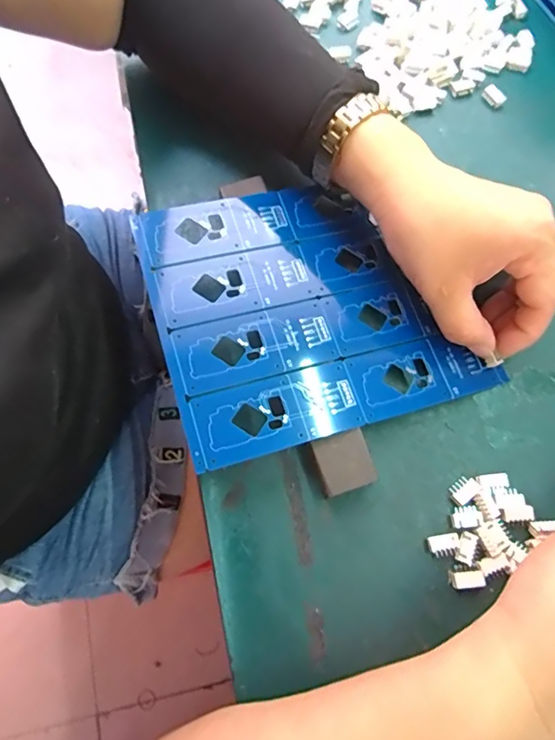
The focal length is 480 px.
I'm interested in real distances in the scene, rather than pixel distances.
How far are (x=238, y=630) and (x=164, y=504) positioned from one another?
0.569 ft

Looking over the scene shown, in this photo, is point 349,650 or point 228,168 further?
point 228,168

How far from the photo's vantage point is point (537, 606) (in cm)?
18.4

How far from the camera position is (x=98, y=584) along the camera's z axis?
43.3 centimetres

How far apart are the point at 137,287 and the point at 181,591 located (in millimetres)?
786

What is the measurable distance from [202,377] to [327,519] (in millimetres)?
103

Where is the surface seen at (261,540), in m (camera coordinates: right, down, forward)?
(-0.008, 0.091, 0.259)

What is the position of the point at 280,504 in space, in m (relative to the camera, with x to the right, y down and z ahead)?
(0.001, 0.074, 0.265)

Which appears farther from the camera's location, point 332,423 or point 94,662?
point 94,662

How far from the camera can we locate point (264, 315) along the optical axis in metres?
0.28

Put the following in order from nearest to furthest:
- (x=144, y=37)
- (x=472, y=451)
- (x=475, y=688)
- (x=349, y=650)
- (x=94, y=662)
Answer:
(x=475, y=688)
(x=349, y=650)
(x=472, y=451)
(x=144, y=37)
(x=94, y=662)

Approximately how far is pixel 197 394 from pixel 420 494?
13.3 cm

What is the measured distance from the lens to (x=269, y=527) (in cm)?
26.1

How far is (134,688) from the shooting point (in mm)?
948

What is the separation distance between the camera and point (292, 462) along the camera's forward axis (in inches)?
10.72

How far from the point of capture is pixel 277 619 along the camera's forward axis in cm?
24.5

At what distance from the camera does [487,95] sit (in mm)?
360

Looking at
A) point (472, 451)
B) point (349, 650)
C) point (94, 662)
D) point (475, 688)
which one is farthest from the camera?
point (94, 662)

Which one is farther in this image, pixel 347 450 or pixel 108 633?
pixel 108 633

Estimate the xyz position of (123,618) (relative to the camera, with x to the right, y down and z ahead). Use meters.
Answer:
(-0.320, 0.518, 1.006)

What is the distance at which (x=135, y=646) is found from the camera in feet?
3.22

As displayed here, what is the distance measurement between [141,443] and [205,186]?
209mm

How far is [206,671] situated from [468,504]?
35.46 inches
